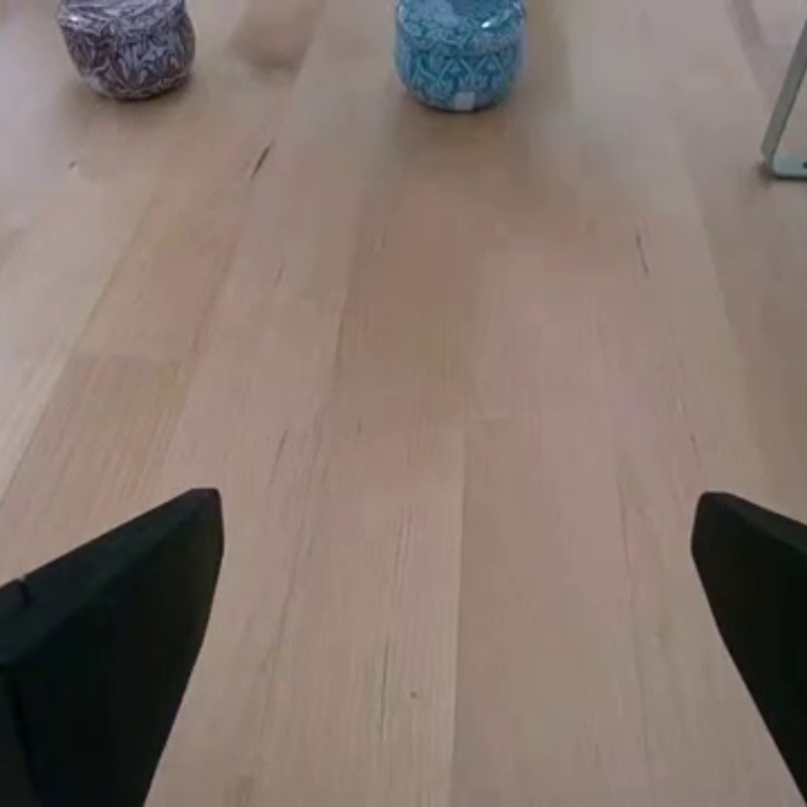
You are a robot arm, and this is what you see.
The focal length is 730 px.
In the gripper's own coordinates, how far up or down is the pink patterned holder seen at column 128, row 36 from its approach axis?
9.7 cm up

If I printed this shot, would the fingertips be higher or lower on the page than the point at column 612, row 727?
higher

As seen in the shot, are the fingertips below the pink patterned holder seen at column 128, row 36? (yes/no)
yes

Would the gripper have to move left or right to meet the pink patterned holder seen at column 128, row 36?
left

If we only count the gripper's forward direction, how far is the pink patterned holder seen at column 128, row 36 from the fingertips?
about 28.0 cm

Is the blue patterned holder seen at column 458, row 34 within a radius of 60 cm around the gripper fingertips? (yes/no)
yes

